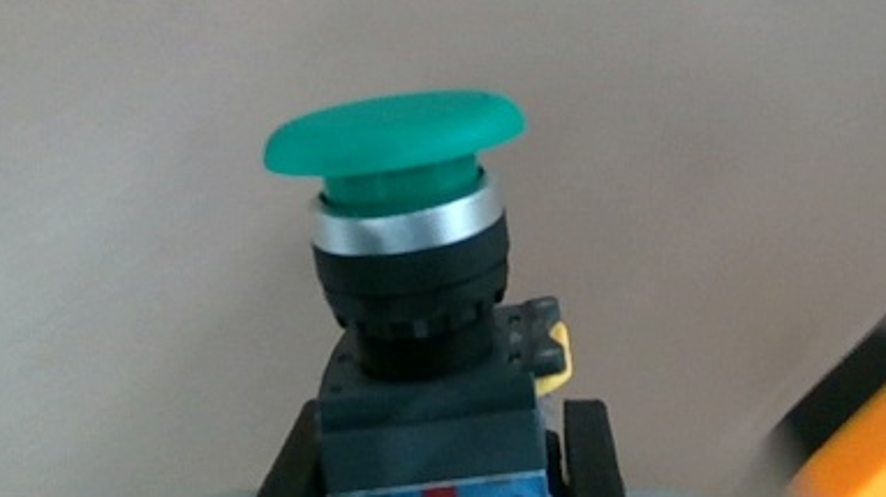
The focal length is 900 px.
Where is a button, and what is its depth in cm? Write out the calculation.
Pixel: (396, 169)
Opposite edges: (272, 172), (517, 137)
Size in the image = √((517 − 272)² + (172 − 137)²) = 247 px
Actual size ≈ 3.7 cm
Depth = focal length × actual size ÷ size in the image = 900 × 3.7 ÷ 247 = 13.5 cm
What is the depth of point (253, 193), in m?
0.35
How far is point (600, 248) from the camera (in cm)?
36.1
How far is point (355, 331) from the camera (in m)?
0.13
